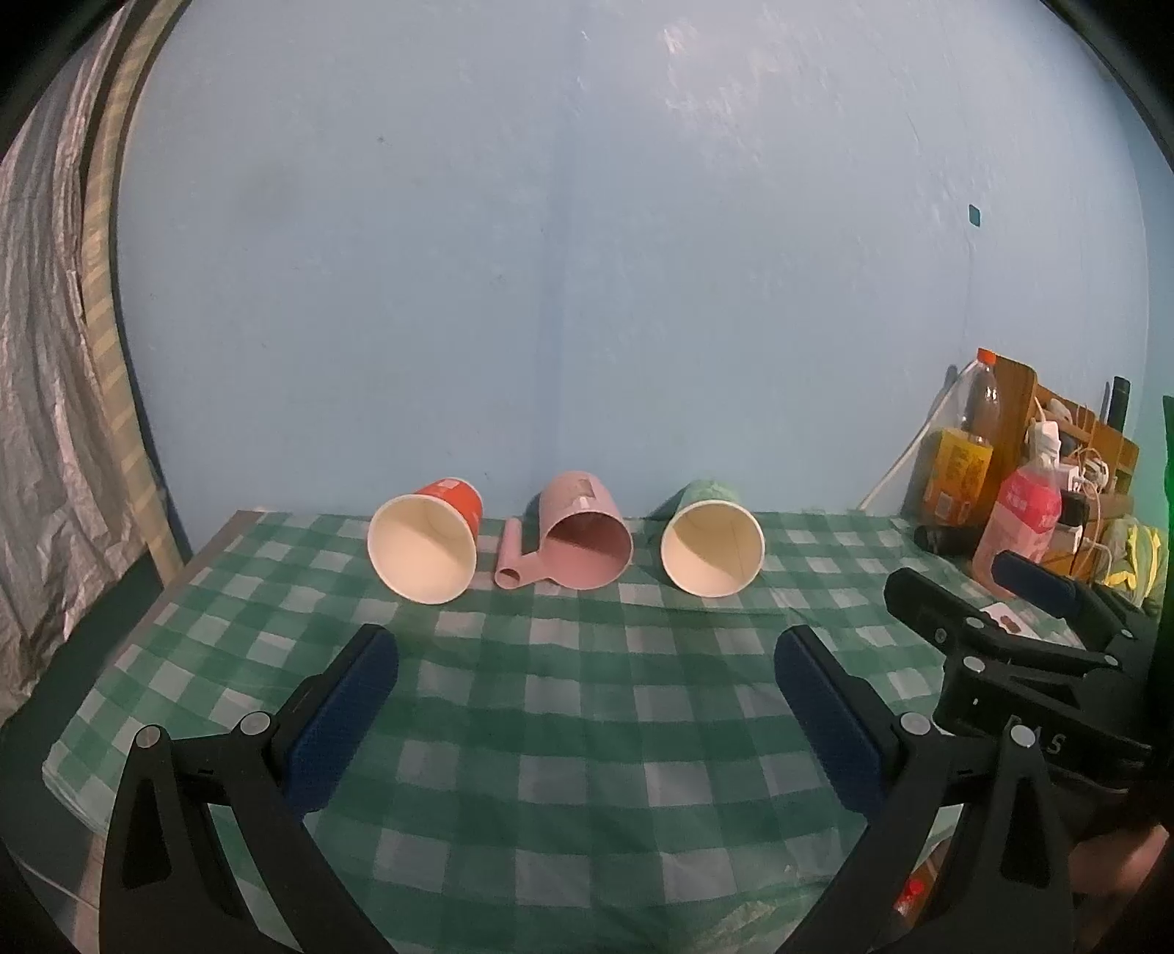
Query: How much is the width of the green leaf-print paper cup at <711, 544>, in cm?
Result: 8.7 centimeters.
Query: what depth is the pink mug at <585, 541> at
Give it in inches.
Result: 16.2 inches.
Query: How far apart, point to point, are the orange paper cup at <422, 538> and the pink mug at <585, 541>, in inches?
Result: 5.7 inches.
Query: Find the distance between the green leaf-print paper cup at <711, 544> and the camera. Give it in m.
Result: 0.393 meters.
